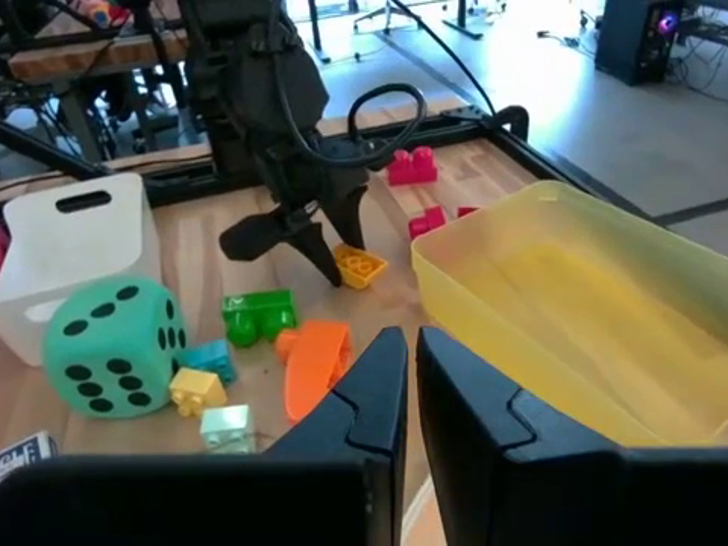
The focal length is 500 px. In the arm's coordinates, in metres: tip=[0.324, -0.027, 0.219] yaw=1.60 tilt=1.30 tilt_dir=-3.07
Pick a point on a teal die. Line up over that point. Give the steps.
Teal die: at (117, 340)
Where the gripper would land: below the image
Gap right in the image ≈ -0.207 m
Gap up in the image ≈ 0.168 m
Image right, in the arm's axes = (cos(yaw), sin(yaw)) = (cos(1.60), sin(1.60)) = (-0.029, 1.000)
Image up, in the arm's axes = (-sin(yaw), cos(yaw)) = (-1.000, -0.029)
Move = gap right · image right + gap up · image up = -0.207 · (-0.029, 1.000) + 0.168 · (-1.000, -0.029) = (-0.162, -0.212) m
Target = tip + move = (0.324, -0.027) + (-0.162, -0.212) = (0.162, -0.239) m
Distance to move = √((-0.162)² + (-0.212)²) = 0.267 m
Already lined up (within 0.02 m)? 0.267 ≥ 0.02, so no
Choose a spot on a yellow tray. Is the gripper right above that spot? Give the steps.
Yellow tray: at (633, 325)
Where the gripper would land: below the image
Gap right in the image ≈ 0.185 m
Gap up in the image ≈ 0.238 m
Image right, in the arm's axes = (cos(yaw), sin(yaw)) = (cos(1.60), sin(1.60)) = (-0.029, 1.000)
Image up, in the arm's axes = (-sin(yaw), cos(yaw)) = (-1.000, -0.029)
Move = gap right · image right + gap up · image up = 0.185 · (-0.029, 1.000) + 0.238 · (-1.000, -0.029) = (-0.243, 0.178) m
Target = tip + move = (0.324, -0.027) + (-0.243, 0.178) = (0.081, 0.151) m
Distance to move = √((-0.243)² + 0.178²) = 0.301 m
Lined up (within 0.02 m)? 0.301 ≥ 0.02, so no
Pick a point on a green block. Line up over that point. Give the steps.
Green block: at (258, 311)
Where the gripper would land: below the image
Gap right in the image ≈ -0.136 m
Gap up in the image ≈ 0.248 m
Image right, in the arm's axes = (cos(yaw), sin(yaw)) = (cos(1.60), sin(1.60)) = (-0.029, 1.000)
Image up, in the arm's axes = (-sin(yaw), cos(yaw)) = (-1.000, -0.029)
Move = gap right · image right + gap up · image up = -0.136 · (-0.029, 1.000) + 0.248 · (-1.000, -0.029) = (-0.244, -0.143) m
Target = tip + move = (0.324, -0.027) + (-0.244, -0.143) = (0.080, -0.170) m
Distance to move = √((-0.244)² + (-0.143)²) = 0.283 m
Already lined up (within 0.02 m)? 0.283 ≥ 0.02, so no
